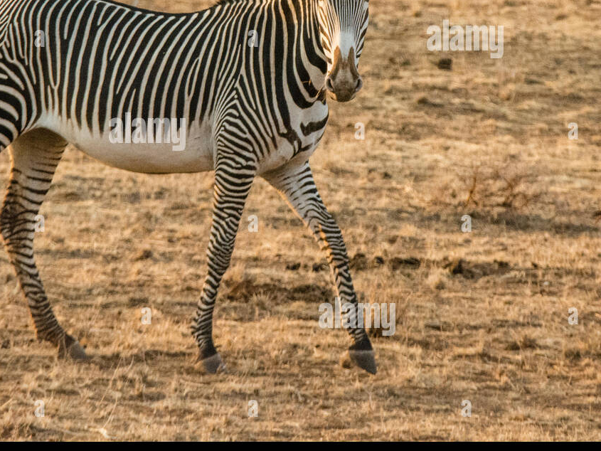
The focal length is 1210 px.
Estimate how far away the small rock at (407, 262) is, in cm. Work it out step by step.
Opposite edges: (389, 263), (421, 261)
True size ≈ 21.6 cm
Size in the image = sqrt((421 - 389)^2 + (263 - 261)^2) = 32 px
Depth = focal length * true size / size in the image = 1210 * 21.6 / 32 = 816.8 cm
